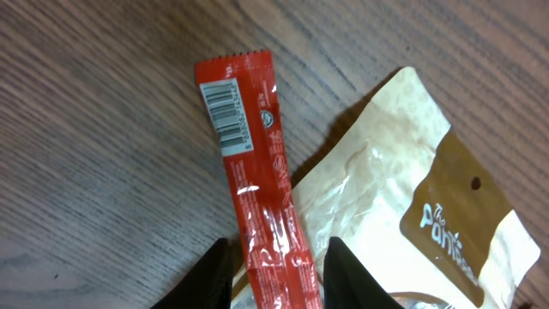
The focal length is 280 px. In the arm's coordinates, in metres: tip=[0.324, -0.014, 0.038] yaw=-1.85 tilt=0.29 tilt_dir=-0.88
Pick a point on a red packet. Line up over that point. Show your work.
Red packet: at (235, 78)
Spot straight below the gripper: (263, 220)
Error right in the image ~ -0.010 m
Error up in the image ~ 0.058 m
Image right, in the arm's axes = (cos(yaw), sin(yaw)) = (cos(-1.85), sin(-1.85)) = (-0.276, -0.961)
Image up, in the arm's axes = (-sin(yaw), cos(yaw)) = (0.961, -0.276)
Move = error right * image right + error up * image up = -0.010 * (-0.276, -0.961) + 0.058 * (0.961, -0.276) = (0.058, -0.006) m
New position = tip + move = (0.324, -0.014) + (0.058, -0.006) = (0.382, -0.020) m
Distance to move = sqrt(0.058**2 + (-0.006)**2) = 0.058 m
Lined up before moving (within 0.02 m)? 0.058 >= 0.02, so no
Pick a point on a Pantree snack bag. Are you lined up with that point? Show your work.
Pantree snack bag: at (399, 193)
Spot straight below the gripper: (263, 220)
Error right in the image ~ 0.072 m
Error up in the image ~ 0.003 m
Image right, in the arm's axes = (cos(yaw), sin(yaw)) = (cos(-1.85), sin(-1.85)) = (-0.276, -0.961)
Image up, in the arm's axes = (-sin(yaw), cos(yaw)) = (0.961, -0.276)
Move = error right * image right + error up * image up = 0.072 * (-0.276, -0.961) + 0.003 * (0.961, -0.276) = (-0.017, -0.070) m
New position = tip + move = (0.324, -0.014) + (-0.017, -0.070) = (0.307, -0.084) m
Distance to move = sqrt((-0.017)**2 + (-0.070)**2) = 0.072 m
Lined up (within 0.02 m)? 0.072 >= 0.02, so no
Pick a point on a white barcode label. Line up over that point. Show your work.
White barcode label: at (220, 91)
Spot straight below the gripper: (263, 220)
Error right in the image ~ -0.017 m
Error up in the image ~ 0.053 m
Image right, in the arm's axes = (cos(yaw), sin(yaw)) = (cos(-1.85), sin(-1.85)) = (-0.276, -0.961)
Image up, in the arm's axes = (-sin(yaw), cos(yaw)) = (0.961, -0.276)
Move = error right * image right + error up * image up = -0.017 * (-0.276, -0.961) + 0.053 * (0.961, -0.276) = (0.056, 0.002) m
New position = tip + move = (0.324, -0.014) + (0.056, 0.002) = (0.380, -0.012) m
Distance to move = sqrt(0.056**2 + 0.002**2) = 0.056 m
Lined up before moving (within 0.02 m)? 0.056 >= 0.02, so no
